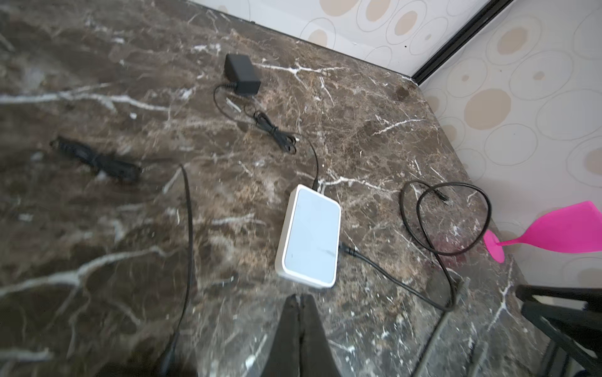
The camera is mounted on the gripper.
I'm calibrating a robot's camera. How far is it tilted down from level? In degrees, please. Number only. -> 52
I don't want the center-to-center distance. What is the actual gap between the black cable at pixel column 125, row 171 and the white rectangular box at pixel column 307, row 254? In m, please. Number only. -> 0.15
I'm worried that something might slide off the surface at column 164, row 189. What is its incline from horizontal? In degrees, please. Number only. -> 0
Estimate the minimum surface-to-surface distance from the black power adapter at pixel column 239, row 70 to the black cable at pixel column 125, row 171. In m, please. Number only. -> 0.16
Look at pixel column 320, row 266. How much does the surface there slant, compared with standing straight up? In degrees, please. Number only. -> 88
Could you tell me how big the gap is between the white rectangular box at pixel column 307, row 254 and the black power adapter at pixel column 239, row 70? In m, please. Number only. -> 0.15
